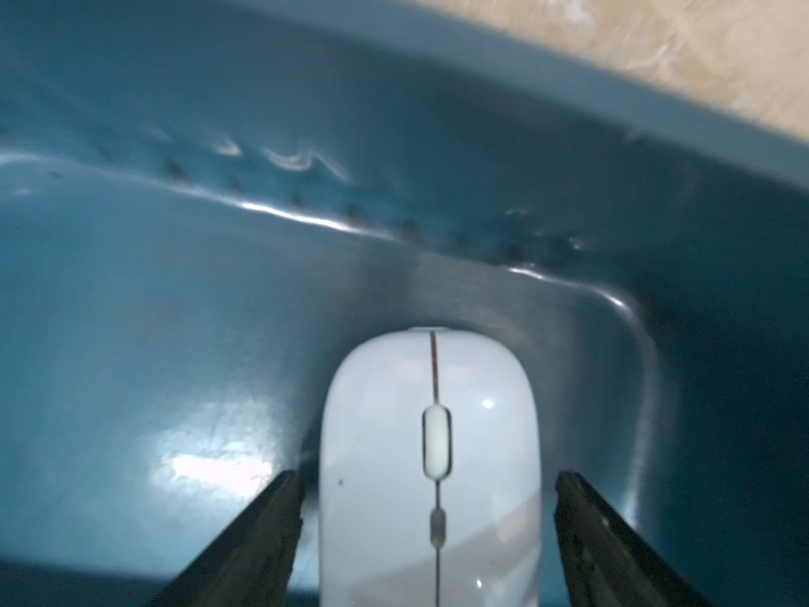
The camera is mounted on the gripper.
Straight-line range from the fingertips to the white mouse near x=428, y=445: 0.028 meters.
